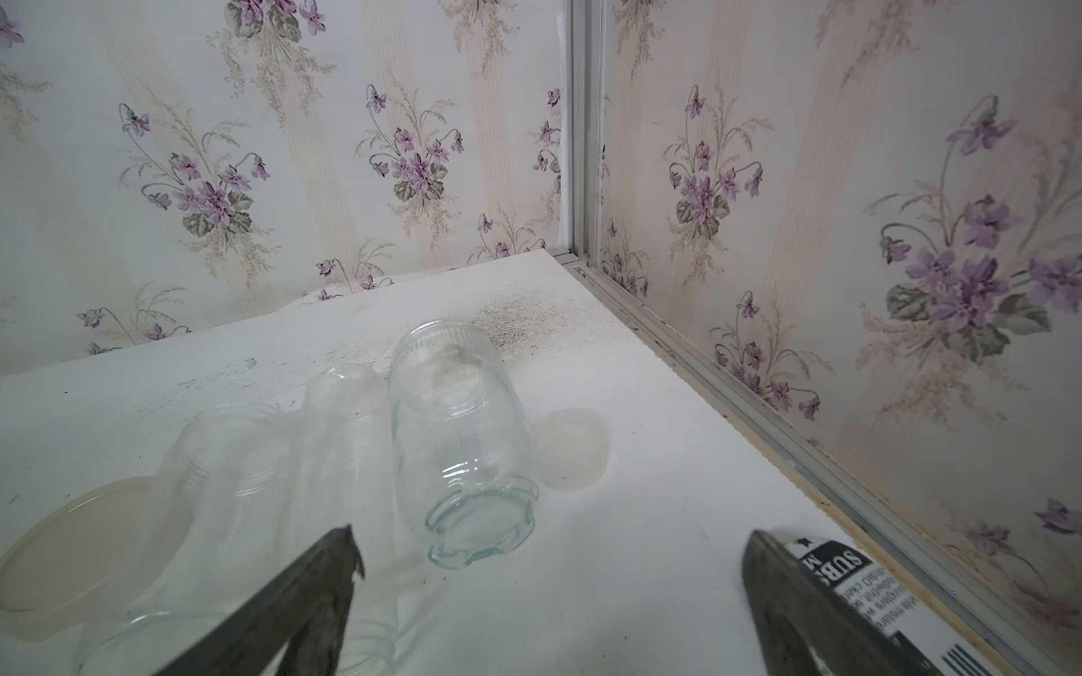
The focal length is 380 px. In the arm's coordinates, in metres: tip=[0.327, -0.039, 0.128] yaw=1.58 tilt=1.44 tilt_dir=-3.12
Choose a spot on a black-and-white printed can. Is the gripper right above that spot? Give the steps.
Black-and-white printed can: pixel (843, 579)
Where the gripper would land: below the image
Gap right in the image ≈ 0.125 m
Gap up in the image ≈ 0.033 m
Image right, in the arm's axes = (cos(yaw), sin(yaw)) = (cos(1.58), sin(1.58)) = (-0.009, 1.000)
Image up, in the arm's axes = (-sin(yaw), cos(yaw)) = (-1.000, -0.009)
Move = gap right * image right + gap up * image up = 0.125 * (-0.009, 1.000) + 0.033 * (-1.000, -0.009) = (-0.034, 0.125) m
Target = tip + move = (0.327, -0.039) + (-0.034, 0.125) = (0.293, 0.086) m
Length of the move = sqrt((-0.034)^2 + 0.125^2) = 0.130 m
Lined up (within 0.02 m)? 0.130 >= 0.02, so no
